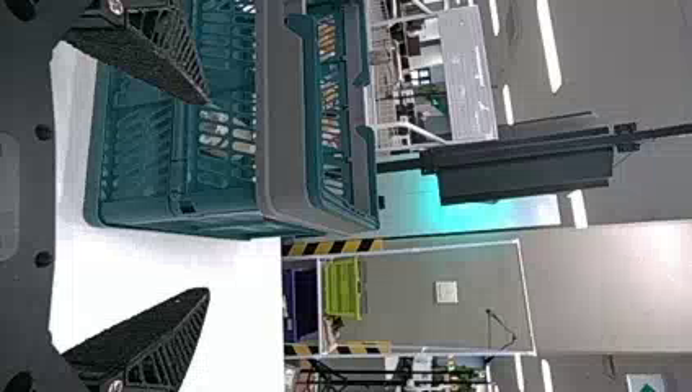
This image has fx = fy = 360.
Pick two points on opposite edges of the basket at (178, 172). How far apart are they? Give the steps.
True span ≈ 37.2 cm
Opposite edges: (95, 119), (353, 119)
Apparent span = 353 - 95 = 258 px
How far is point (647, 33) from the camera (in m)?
2.54
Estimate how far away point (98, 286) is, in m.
0.35
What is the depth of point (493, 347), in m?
2.02
